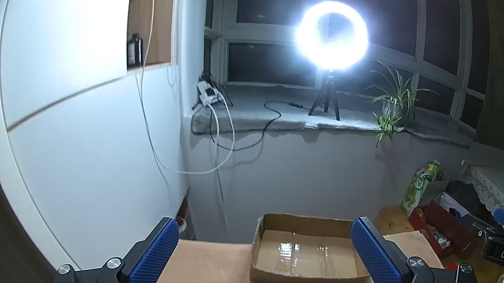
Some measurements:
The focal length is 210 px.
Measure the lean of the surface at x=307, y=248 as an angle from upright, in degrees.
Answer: 89°
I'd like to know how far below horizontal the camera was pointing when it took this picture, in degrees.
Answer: 24°
